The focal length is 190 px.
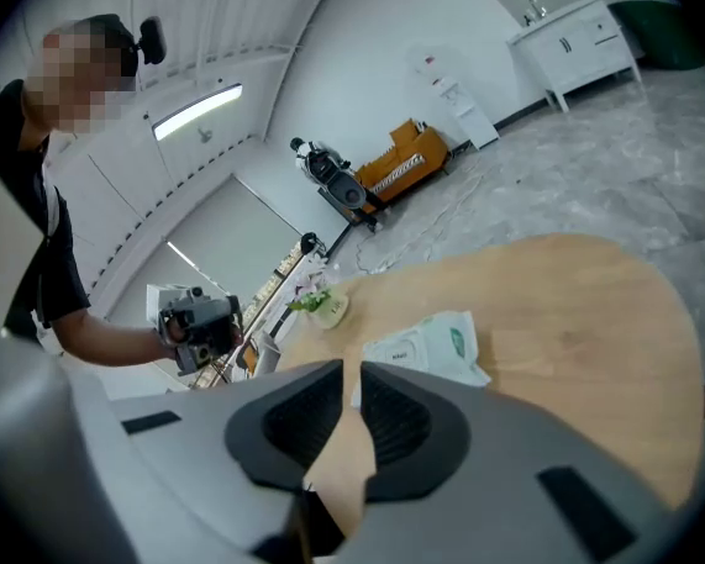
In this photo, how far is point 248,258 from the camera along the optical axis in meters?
3.02

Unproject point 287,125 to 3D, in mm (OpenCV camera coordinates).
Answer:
(-1196, -2852, 2623)

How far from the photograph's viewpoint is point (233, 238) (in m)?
2.90

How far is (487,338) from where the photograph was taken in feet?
0.69

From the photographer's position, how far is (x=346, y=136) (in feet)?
8.06

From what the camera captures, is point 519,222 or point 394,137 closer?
point 519,222

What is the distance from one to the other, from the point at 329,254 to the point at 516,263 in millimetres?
3638

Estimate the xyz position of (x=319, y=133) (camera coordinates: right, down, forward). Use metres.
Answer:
(-0.563, -2.507, 2.578)

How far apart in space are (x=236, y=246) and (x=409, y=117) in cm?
335.6

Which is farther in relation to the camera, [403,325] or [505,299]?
[403,325]

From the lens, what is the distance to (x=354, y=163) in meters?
2.83

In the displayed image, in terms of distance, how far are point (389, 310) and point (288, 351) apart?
51.3cm

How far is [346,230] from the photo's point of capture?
3947mm

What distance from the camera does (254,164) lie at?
118.10 inches

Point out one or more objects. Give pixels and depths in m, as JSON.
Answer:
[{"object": "wet wipes pack", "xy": [432, 344], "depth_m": 0.207}]

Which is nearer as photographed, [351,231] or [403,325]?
[403,325]

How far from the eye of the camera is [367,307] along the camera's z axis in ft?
1.62

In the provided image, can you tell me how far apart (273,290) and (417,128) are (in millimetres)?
3475
